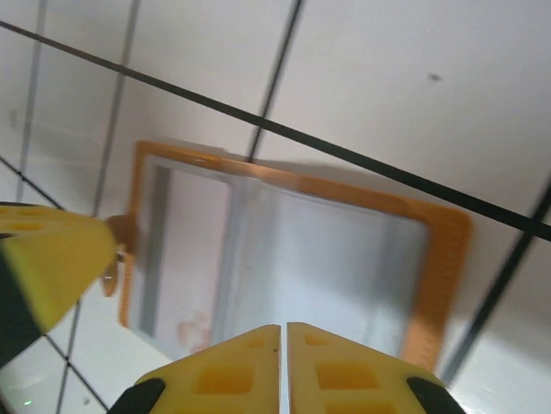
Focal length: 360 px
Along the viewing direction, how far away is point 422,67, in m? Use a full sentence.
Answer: Point 422,67 is at a depth of 0.111 m.
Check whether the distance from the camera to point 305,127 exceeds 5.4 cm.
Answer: Yes.
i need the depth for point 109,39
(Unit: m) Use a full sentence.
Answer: From the viewpoint of this photo, point 109,39 is 0.198 m away.
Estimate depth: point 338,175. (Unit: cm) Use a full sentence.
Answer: From the viewpoint of this photo, point 338,175 is 12.8 cm away.
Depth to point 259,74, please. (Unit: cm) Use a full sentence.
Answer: The range from the camera to point 259,74 is 14.5 cm.
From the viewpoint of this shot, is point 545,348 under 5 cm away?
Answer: No.
